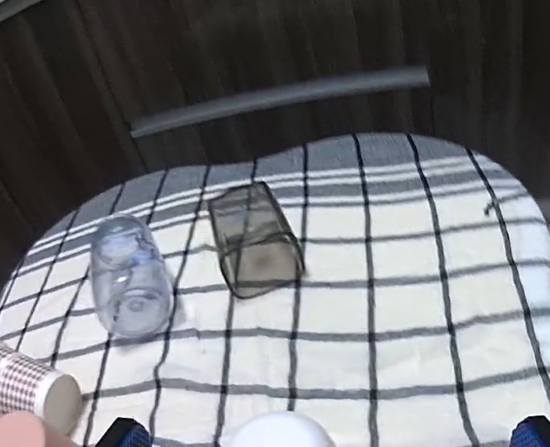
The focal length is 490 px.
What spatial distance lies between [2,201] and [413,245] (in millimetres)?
1010

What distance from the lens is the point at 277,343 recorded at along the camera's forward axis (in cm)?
36.4

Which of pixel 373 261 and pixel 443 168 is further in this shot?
pixel 443 168

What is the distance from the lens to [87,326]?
0.433 meters

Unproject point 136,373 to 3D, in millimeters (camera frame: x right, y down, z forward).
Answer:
(-117, 120, 376)

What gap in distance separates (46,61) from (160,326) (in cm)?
71.3

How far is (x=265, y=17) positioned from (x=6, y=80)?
551mm

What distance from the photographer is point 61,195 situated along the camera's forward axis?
1069 millimetres

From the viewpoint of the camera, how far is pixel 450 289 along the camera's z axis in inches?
14.14

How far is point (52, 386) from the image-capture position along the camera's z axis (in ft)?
1.064

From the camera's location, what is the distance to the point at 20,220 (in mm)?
1101

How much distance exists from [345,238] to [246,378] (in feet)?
0.527

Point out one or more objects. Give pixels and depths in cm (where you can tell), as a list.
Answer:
- grey handle (279,101): 88.9 cm
- patterned paper cup (16,385): 32.2 cm
- checked cloth (401,378): 30.9 cm
- clear cup (131,286)
- dark smoky square cup (256,253)

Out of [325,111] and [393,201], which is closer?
[393,201]

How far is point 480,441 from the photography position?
0.842 feet

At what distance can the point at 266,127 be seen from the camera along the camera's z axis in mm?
927

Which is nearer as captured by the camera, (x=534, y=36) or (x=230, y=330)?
(x=230, y=330)

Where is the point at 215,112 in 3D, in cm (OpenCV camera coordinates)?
(-11.5, -21.3, 91.3)
